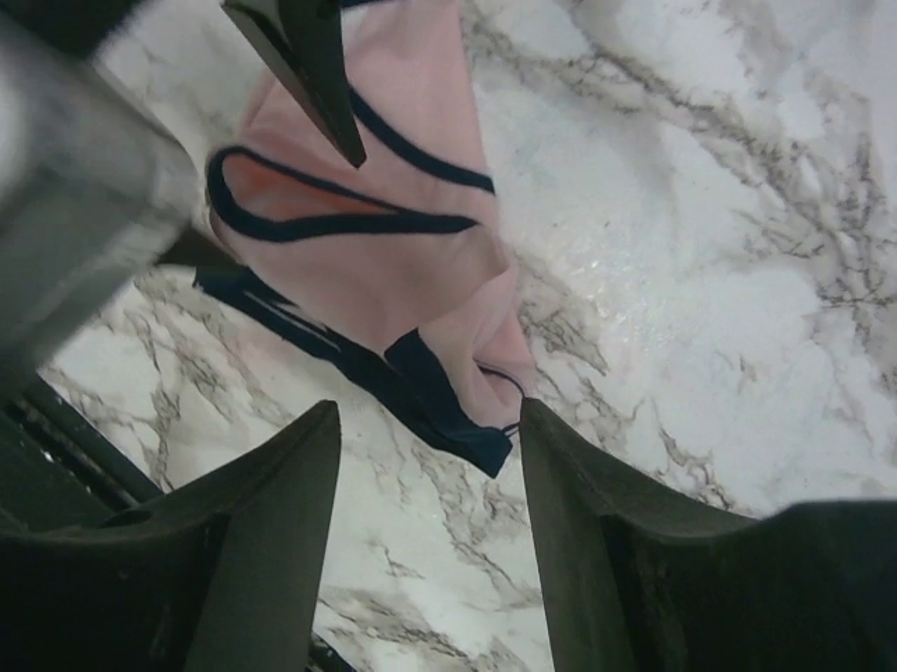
Lateral shift needed to align the end effector with the pink garment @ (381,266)?
[a] 2.2 cm left [b] 2.2 cm right

[a]

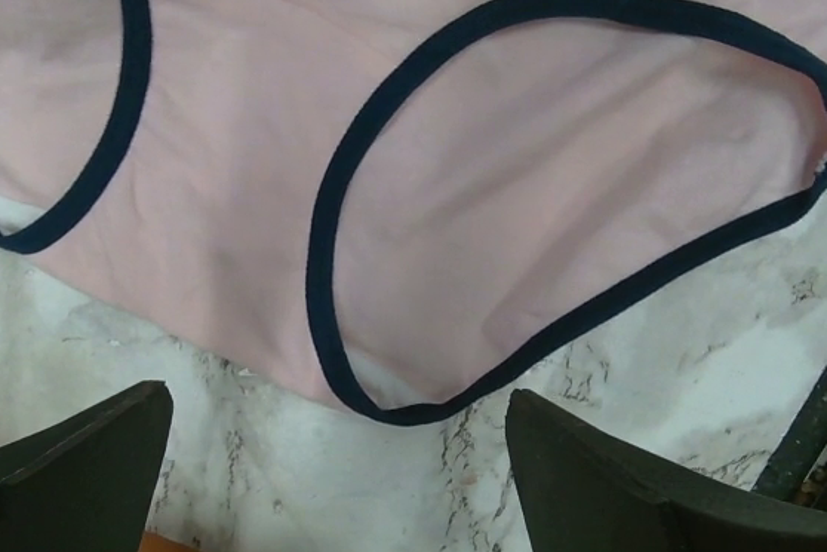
Lateral shift needed to align the end effector with the pink garment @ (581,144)?
[a] 7.2 cm left [b] 7.2 cm right

[b]

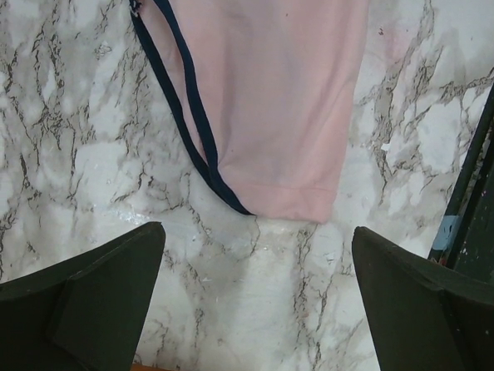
Lateral shift needed to align the end effector with the pink garment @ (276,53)?

1.2 cm right

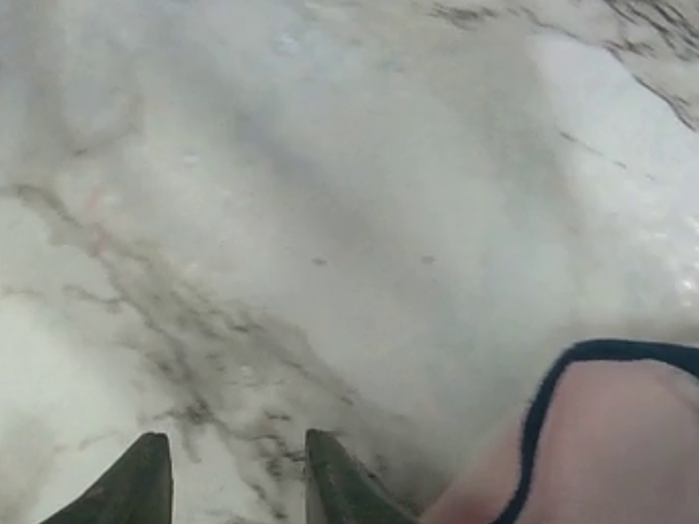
Lateral shift needed to align the end effector with the underwear @ (655,462)?
[a] 8.4 cm right [b] 8.4 cm left

[a]

